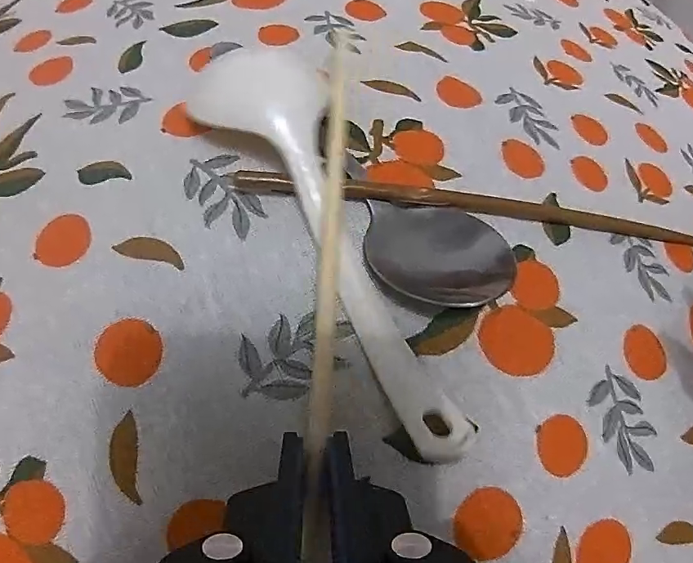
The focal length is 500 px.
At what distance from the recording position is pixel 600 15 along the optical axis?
11.48 inches

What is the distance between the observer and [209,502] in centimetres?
11.8

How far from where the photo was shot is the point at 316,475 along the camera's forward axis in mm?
125

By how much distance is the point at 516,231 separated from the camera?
17.5cm

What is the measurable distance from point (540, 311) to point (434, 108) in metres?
0.097

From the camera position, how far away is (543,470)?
134 mm

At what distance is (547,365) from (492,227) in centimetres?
5.3

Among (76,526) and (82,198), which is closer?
(76,526)

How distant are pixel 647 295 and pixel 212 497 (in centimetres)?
17.0

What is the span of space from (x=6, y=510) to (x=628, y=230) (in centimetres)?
23.8

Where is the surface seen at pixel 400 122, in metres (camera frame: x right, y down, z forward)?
(0.022, -0.064, 0.193)

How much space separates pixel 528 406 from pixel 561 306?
4.0cm

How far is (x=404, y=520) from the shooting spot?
0.086 meters

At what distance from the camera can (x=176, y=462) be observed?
0.121 meters

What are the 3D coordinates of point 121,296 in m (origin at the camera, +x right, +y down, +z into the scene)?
(-0.068, 0.004, 0.142)

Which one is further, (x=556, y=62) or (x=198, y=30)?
(x=556, y=62)

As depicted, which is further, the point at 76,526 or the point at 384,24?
the point at 384,24

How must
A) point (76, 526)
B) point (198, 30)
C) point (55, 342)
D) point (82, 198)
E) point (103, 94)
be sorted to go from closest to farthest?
1. point (76, 526)
2. point (55, 342)
3. point (82, 198)
4. point (103, 94)
5. point (198, 30)

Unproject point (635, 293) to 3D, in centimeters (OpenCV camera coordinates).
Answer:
(11.1, 0.3, 17.1)

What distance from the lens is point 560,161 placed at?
0.651 feet

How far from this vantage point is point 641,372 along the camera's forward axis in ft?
0.507

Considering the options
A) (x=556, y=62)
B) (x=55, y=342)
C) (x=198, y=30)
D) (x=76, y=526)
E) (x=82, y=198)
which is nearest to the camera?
(x=76, y=526)

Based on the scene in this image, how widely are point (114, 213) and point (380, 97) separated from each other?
0.115 meters
